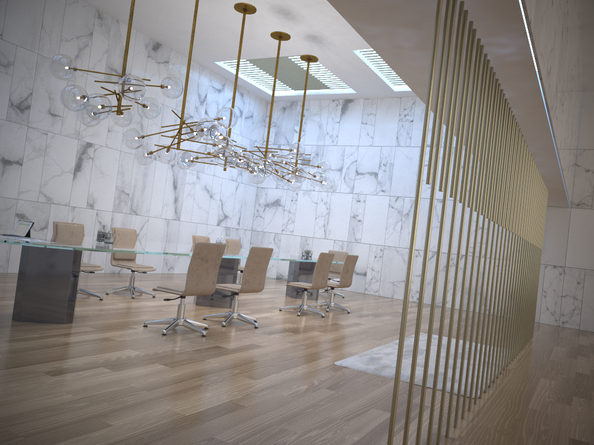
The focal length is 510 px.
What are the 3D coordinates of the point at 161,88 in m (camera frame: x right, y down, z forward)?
(-1.68, -1.65, 6.37)

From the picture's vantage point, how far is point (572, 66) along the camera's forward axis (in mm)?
6844

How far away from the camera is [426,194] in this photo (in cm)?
1237

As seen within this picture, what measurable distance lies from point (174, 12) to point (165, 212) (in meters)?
4.34

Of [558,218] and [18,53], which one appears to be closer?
[18,53]

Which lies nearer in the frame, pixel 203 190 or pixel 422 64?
pixel 422 64

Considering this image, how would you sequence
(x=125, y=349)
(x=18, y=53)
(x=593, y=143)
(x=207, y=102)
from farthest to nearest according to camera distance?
1. (x=207, y=102)
2. (x=593, y=143)
3. (x=18, y=53)
4. (x=125, y=349)

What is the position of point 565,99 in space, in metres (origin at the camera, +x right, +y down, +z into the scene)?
(3.24, -1.48, 6.20)

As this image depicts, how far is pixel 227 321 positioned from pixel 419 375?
246 centimetres

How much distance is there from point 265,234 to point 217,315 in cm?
808

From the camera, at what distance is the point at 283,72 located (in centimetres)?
1238

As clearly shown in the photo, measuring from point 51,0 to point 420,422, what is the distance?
30.5 feet

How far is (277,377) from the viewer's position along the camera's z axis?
13.8 feet

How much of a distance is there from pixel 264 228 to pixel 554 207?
734 centimetres

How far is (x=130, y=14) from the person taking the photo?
238 inches

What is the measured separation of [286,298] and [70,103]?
561 centimetres

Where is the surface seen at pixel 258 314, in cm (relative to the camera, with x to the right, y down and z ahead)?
(-55, 133, 738)

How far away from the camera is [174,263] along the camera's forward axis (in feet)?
39.8

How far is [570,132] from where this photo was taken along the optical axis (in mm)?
7853

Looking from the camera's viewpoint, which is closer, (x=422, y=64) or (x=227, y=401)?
(x=227, y=401)

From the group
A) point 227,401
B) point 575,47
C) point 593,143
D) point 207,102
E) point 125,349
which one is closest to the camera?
point 227,401

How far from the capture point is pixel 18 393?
10.3ft

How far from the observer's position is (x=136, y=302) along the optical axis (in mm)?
7191
